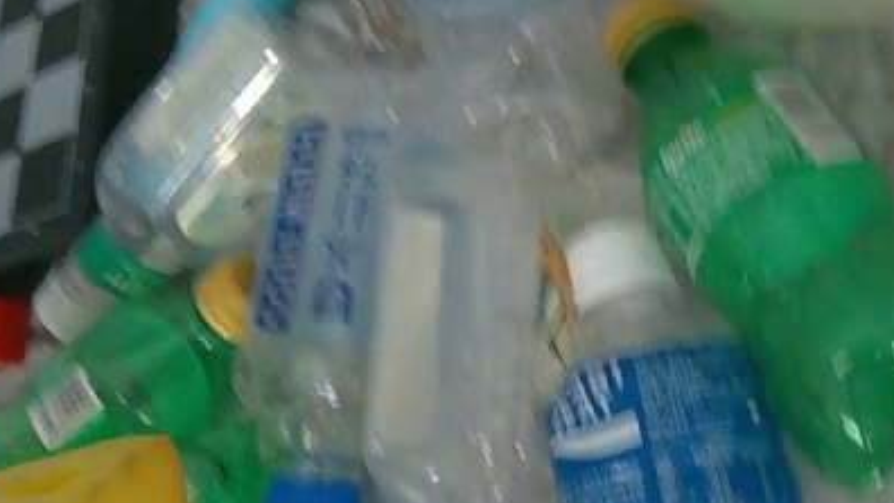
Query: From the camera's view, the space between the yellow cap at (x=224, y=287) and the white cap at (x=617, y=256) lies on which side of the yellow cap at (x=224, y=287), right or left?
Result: right
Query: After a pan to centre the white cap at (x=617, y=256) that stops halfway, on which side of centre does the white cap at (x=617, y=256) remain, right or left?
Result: right
